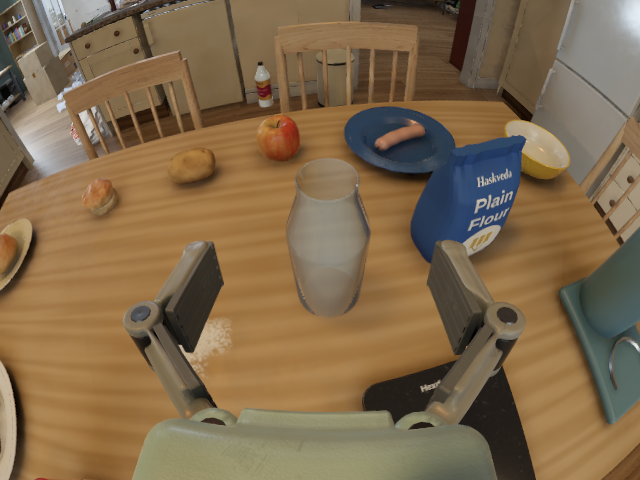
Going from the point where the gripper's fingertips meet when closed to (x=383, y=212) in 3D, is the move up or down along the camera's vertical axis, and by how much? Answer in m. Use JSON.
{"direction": "up", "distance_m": 0.051}

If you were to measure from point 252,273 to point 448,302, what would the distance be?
1.042ft

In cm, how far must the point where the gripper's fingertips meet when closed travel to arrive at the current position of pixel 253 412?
8.5

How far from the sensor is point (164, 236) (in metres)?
0.438

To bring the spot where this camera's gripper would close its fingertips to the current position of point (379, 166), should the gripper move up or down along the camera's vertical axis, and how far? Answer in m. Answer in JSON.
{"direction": "up", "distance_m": 0.128}

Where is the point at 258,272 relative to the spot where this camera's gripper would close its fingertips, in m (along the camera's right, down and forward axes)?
(-0.082, 0.033, 0.262)

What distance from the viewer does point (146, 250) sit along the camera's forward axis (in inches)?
16.66

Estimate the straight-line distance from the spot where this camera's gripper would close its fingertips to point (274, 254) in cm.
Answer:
28.5

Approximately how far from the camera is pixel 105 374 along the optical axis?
31.0cm

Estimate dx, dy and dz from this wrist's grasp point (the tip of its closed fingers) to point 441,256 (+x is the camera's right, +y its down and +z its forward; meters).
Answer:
(0.048, -0.003, -0.016)

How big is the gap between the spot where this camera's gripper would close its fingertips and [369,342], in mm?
237

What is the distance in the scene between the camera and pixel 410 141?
0.544 m

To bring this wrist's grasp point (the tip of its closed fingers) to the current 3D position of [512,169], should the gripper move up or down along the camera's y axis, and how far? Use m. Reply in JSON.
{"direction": "up", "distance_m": 0.091}

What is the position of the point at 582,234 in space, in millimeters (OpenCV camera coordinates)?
(472, -10, 416)

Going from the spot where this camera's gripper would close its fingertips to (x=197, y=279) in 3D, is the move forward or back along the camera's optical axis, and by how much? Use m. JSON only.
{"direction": "back", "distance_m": 0.023}

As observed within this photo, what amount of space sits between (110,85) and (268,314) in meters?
0.760

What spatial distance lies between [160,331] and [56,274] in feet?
1.691

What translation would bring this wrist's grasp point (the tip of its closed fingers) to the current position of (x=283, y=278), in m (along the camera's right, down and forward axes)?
(-0.049, 0.039, 0.256)

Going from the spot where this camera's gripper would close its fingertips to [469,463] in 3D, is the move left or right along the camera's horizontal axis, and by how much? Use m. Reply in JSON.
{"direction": "right", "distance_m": 0.025}

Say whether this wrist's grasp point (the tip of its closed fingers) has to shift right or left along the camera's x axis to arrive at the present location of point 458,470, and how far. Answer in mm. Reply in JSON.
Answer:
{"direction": "right", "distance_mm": 22}
